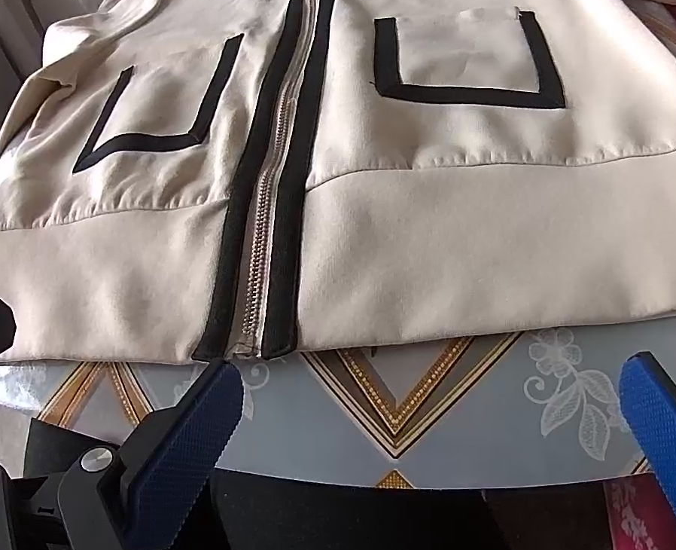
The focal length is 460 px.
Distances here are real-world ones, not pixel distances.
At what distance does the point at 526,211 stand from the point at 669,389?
0.13m

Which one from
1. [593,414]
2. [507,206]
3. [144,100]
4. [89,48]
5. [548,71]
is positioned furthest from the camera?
[89,48]

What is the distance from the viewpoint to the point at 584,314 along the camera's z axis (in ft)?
0.55

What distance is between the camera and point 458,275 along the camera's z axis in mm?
186

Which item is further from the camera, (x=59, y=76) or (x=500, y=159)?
(x=59, y=76)

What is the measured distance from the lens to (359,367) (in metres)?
0.19

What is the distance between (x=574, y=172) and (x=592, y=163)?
12 mm

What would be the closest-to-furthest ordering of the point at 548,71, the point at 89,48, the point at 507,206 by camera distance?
the point at 507,206, the point at 548,71, the point at 89,48

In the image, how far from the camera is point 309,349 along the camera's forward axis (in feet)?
0.61

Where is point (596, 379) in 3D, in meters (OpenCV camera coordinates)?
(0.102, 0.045, 0.163)

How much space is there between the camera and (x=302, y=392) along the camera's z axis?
186 mm

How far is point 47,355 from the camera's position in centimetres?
20.4

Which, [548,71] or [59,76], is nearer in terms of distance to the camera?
[548,71]

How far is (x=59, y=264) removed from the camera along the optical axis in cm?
23.3

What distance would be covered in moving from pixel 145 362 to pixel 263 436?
0.209ft

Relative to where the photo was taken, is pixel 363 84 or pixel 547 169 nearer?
pixel 547 169

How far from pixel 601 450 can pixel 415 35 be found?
0.900 feet

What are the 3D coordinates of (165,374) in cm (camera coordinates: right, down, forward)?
(-8.0, 4.6, 19.9)

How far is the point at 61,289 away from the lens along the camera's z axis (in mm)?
223

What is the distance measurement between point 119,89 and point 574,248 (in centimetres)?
35.1

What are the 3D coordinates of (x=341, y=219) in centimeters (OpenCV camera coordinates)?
(0.1, -2.5, 20.7)

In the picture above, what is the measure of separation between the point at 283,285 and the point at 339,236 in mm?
33

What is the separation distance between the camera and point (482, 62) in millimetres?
253
